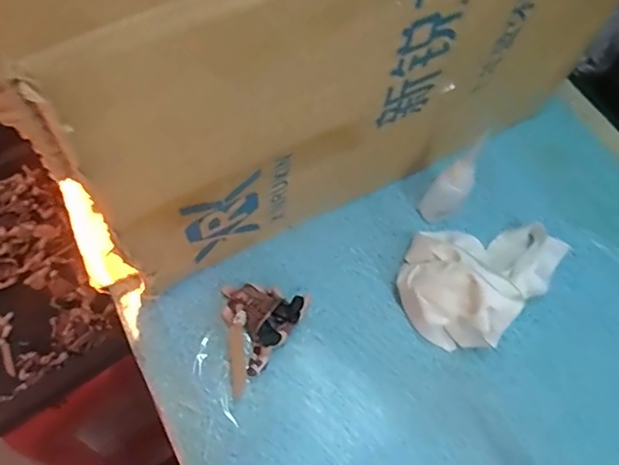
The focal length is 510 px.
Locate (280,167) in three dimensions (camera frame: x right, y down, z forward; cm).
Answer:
(-1.7, -3.7, 28.9)

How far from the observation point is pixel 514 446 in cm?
32.7

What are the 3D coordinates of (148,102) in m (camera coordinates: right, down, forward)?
(-0.061, -0.049, 0.191)

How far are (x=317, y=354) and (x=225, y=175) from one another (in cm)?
14.8

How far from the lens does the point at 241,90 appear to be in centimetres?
21.4

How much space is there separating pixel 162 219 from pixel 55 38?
118mm

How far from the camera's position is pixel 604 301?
37.7cm

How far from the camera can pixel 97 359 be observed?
568 millimetres

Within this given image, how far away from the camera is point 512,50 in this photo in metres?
0.318

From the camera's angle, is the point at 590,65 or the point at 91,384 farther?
the point at 91,384

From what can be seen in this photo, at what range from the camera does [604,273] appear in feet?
1.274

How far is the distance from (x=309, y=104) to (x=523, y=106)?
0.249m

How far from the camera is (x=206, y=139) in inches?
8.89

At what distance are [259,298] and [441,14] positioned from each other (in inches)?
7.95

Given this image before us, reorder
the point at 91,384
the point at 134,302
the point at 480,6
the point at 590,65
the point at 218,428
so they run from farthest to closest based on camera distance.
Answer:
the point at 91,384, the point at 590,65, the point at 134,302, the point at 218,428, the point at 480,6

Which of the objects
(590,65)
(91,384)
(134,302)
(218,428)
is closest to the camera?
(218,428)

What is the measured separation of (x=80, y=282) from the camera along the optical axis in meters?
0.607

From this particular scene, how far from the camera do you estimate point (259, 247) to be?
0.377 m

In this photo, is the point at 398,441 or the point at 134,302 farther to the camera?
the point at 134,302

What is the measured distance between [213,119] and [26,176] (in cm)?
55.3

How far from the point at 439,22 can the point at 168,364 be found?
0.264m

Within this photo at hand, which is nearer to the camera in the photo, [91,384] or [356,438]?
[356,438]

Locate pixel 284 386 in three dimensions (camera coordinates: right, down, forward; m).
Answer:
(-0.016, 0.102, 0.334)
